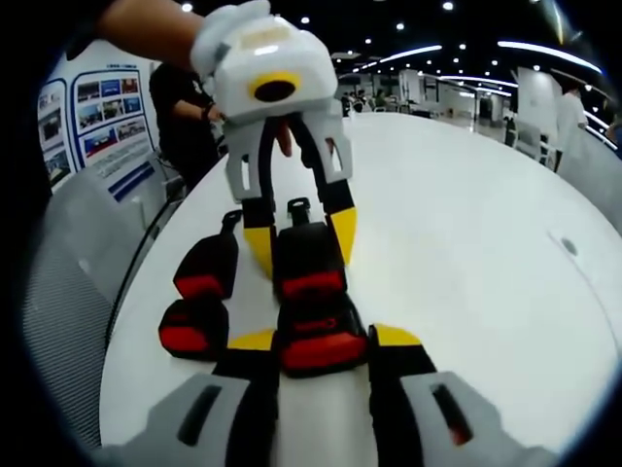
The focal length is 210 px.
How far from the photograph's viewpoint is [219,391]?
0.049 meters

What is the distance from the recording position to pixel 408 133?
0.603 m

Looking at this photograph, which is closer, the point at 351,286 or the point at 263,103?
the point at 263,103

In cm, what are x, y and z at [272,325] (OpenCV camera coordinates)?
(-3.3, 6.3, 13.6)

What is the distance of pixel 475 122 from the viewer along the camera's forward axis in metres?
3.523

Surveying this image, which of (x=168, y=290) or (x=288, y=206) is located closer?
(x=168, y=290)

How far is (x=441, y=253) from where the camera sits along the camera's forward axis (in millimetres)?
168

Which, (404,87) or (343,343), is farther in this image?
(404,87)

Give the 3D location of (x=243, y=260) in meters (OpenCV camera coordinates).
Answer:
(-0.075, 0.022, 0.196)

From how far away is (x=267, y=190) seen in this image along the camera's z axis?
147 mm

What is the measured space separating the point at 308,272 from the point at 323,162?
0.257 ft

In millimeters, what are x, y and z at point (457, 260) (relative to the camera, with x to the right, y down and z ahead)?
(129, 20, 158)

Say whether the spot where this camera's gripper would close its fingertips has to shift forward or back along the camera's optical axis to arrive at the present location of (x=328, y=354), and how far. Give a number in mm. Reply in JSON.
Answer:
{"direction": "back", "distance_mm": 31}

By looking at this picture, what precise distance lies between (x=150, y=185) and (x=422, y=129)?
206.5 centimetres

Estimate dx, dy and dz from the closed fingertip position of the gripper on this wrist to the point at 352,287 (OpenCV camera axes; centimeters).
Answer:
(2.3, -2.4, 3.0)

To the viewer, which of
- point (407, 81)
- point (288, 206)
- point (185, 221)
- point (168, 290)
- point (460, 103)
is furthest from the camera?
point (407, 81)

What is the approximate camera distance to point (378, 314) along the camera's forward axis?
133 millimetres

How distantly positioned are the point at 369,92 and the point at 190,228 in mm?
6029

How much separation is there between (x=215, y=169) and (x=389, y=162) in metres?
0.463

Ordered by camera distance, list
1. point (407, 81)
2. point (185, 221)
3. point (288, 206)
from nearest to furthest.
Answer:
point (288, 206) → point (185, 221) → point (407, 81)

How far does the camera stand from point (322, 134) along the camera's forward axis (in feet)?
0.447

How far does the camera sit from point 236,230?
0.240 meters

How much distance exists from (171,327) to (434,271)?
0.208 meters

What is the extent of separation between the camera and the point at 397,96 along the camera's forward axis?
14.003ft

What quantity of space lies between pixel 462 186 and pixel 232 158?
0.329 m

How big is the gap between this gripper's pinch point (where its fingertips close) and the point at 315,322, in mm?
26

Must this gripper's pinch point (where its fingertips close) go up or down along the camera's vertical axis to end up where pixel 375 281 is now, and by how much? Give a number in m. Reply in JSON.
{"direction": "up", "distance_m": 0.027}
